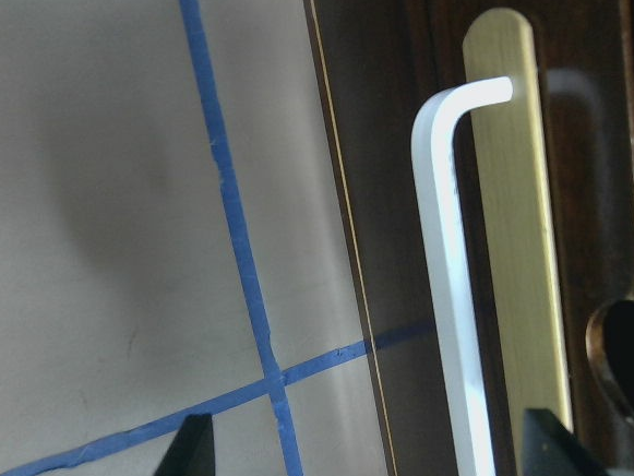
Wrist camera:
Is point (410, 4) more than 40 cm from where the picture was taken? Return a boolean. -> False
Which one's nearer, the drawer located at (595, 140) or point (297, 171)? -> The drawer located at (595, 140) is closer to the camera.
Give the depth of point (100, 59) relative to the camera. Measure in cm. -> Maybe 25.6 cm.
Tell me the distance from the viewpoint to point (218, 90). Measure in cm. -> Approximately 27.9 cm.
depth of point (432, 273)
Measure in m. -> Close to 0.164 m.
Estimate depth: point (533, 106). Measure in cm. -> I'd say 14.8 cm.
